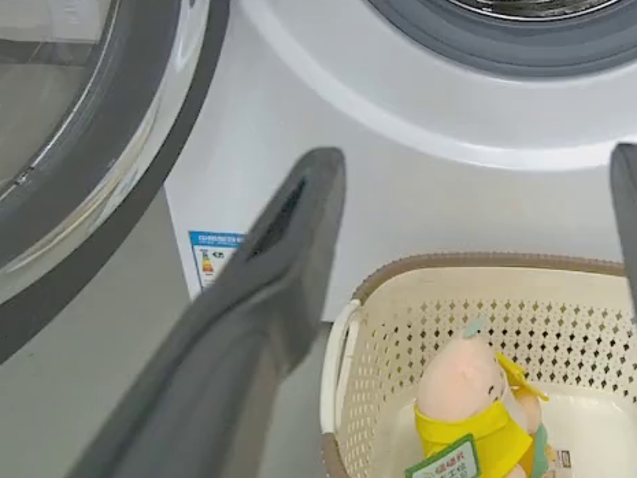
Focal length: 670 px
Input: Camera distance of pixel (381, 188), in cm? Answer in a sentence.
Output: From the viewpoint of this photo, pixel (381, 188) is 57.9 cm away.
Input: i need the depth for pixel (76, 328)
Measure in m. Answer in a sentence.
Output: Looking through the camera, pixel (76, 328) is about 0.784 m away.
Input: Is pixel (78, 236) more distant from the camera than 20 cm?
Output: yes
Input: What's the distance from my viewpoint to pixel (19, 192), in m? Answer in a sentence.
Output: The estimated depth of pixel (19, 192) from the camera is 0.392 m.
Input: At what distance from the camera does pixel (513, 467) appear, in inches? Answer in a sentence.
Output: Looking through the camera, pixel (513, 467) is about 19.5 in away.
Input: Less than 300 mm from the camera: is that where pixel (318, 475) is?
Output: no
